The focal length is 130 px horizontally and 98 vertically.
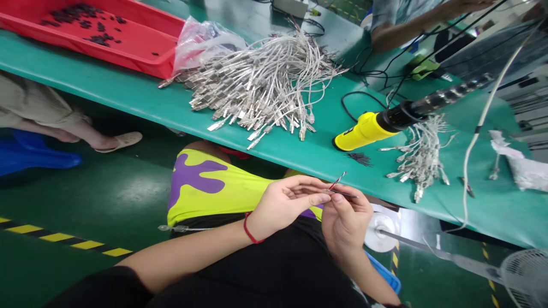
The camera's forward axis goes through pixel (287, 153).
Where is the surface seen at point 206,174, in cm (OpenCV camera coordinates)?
(-23.2, 7.9, 38.4)

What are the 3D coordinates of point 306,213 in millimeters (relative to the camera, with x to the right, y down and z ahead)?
(52, 220, 374)

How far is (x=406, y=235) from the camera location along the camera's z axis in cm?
125.0

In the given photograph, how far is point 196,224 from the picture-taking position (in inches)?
12.42

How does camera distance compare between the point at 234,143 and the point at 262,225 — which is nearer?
the point at 262,225

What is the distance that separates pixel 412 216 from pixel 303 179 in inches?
74.77

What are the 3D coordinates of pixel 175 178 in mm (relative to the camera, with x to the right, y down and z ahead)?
(-323, 95, 388)

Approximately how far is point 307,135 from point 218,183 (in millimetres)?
317

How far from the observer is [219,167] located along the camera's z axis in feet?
1.35

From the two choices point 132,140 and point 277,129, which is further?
point 132,140

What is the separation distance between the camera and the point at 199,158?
414 millimetres

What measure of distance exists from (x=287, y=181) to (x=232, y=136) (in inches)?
9.44

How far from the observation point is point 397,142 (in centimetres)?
52.6

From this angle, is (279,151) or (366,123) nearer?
(366,123)

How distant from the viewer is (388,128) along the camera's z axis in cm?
27.6

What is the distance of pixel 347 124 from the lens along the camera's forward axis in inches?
19.09

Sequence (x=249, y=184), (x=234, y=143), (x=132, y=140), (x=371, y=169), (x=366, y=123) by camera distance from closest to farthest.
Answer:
(x=366, y=123)
(x=234, y=143)
(x=249, y=184)
(x=371, y=169)
(x=132, y=140)

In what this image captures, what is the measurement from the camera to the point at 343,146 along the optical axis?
39.7 centimetres

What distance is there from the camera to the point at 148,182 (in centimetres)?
90.4

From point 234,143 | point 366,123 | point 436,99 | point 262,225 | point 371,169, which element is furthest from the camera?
point 371,169

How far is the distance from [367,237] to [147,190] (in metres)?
1.72

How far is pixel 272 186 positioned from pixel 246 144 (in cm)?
19.8

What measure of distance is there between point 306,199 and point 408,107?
0.28 meters
